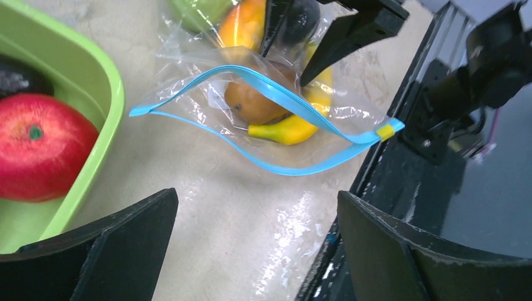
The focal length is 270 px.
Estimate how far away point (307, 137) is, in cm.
30.1
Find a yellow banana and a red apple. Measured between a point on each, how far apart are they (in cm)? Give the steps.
Yellow banana: pixel (290, 131), depth ≈ 28.9 cm
Red apple: pixel (49, 135), depth ≈ 17.6 cm
Offset across the image ≈ 16.8 cm
Depth offset = 28.9 − 17.6 = 11.3 cm
Distance = √(offset across the image² + depth offset²) = √(16.8² + 11.3²) = 20.2 cm
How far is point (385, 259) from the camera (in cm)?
8.7
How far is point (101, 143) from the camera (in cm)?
17.6
